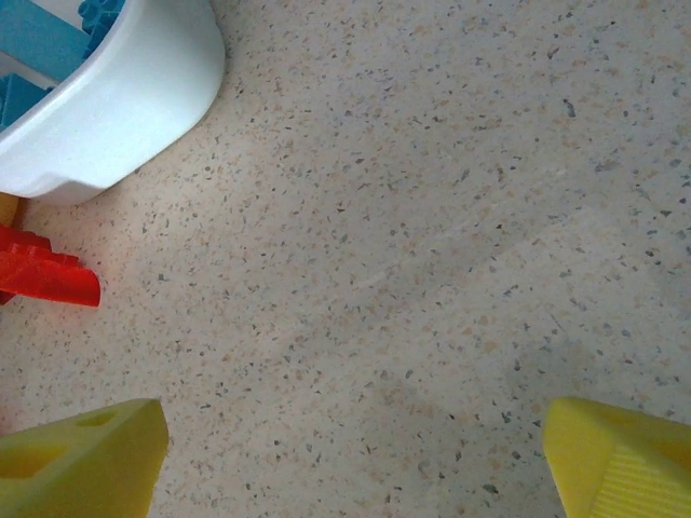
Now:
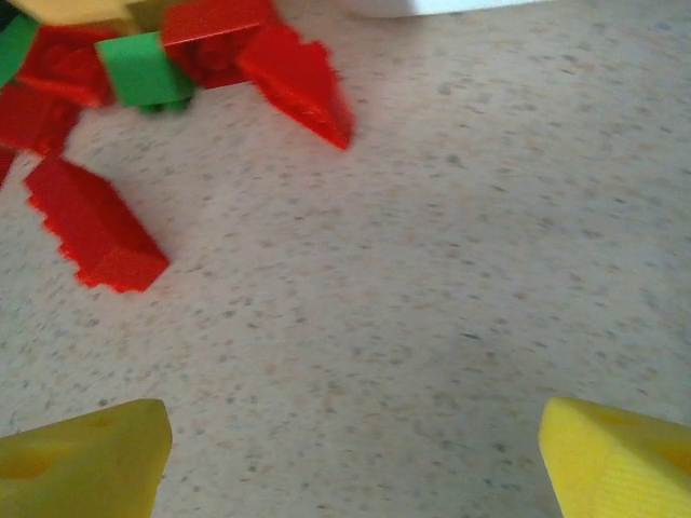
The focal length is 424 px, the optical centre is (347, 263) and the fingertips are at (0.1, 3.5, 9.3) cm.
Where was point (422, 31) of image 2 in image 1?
[122, 193]
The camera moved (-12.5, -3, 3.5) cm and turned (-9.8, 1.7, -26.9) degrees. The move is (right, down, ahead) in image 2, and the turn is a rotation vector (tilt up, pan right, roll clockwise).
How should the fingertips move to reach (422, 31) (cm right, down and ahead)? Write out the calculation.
Same point in image 1: (122, 193)
Lens distortion: small
Corrected for the turn = (122, 193) rotated by (9.8, -1.7, 26.9) degrees = (169, 9)
Disparity in x = 169 - 422 = -253 px
Pixels from centre = 169 - 347 = -178 px
Depth = (focal length * move right - pixels from centre * move ahead) / disparity = (424 * (-12.5) - (-178) * 3.5) / (-253) = (-5300 - (-623)) / (-253) = -4677 / (-253) = 18.5 cm
Right of the camera = (x - centre x) * depth / focal length = (422 - 347) * 18.5 / 424 = 3.3 cm
Down from the camera = (y - centre y) * depth / focal length = (31 - 263) * 18.5 / 424 = -10.1 cm
Offset = (right, down, depth) - fingertips = (3.3, -10.1, 18.5) - (0.1, 3.5, 9.3) = (3.2, -13.6, 9.2) cm
Between the fingers? no
